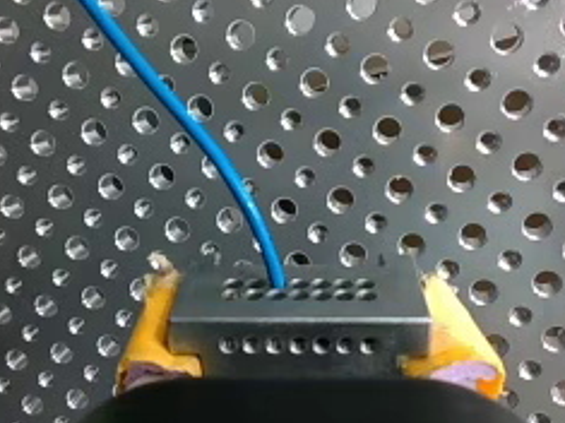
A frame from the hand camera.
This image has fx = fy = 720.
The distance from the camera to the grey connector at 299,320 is 11.9 cm.
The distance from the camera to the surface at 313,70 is 23.2 cm.
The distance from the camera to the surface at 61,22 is 24.5 cm.
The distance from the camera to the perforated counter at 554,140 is 22.3 cm.
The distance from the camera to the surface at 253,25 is 23.1 cm.
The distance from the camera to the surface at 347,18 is 22.5 cm.
